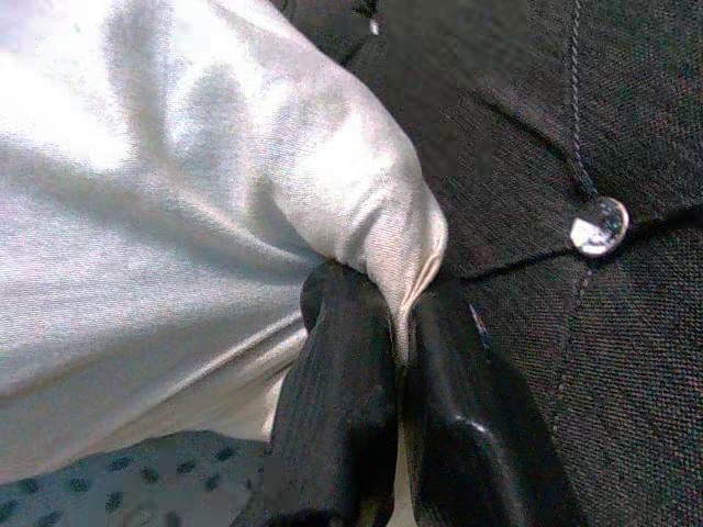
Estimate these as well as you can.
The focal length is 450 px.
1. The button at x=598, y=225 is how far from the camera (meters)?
About 0.118 m from the camera.
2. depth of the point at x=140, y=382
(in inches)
Looks like 3.7 in.
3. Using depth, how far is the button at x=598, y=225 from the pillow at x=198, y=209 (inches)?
3.9 in
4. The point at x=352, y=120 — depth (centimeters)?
It's 8.8 cm away.
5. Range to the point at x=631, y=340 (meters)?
About 0.107 m.
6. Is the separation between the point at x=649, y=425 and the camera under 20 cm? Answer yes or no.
Yes
